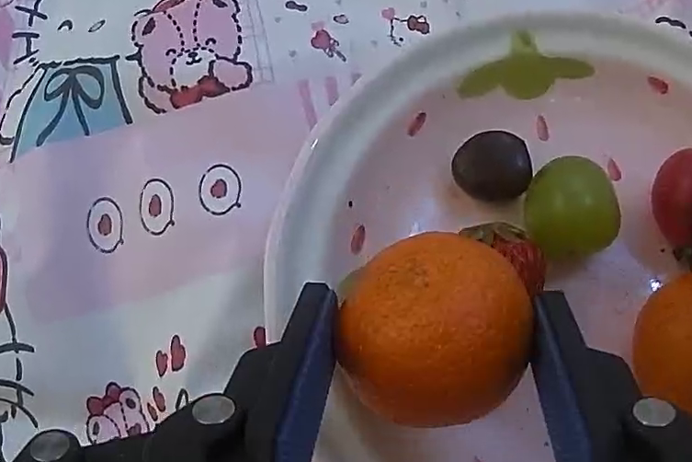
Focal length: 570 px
I'm curious how wide the orange @ <435, 323> is. Don't use digits.
four centimetres
What is the true 3D distance from the red tomato @ <690, 169> to the orange @ <435, 323>? Don't use digits.
twelve centimetres
At what distance from the camera does the red tomato @ <690, 169> appear? Don't use digits.
seventeen centimetres
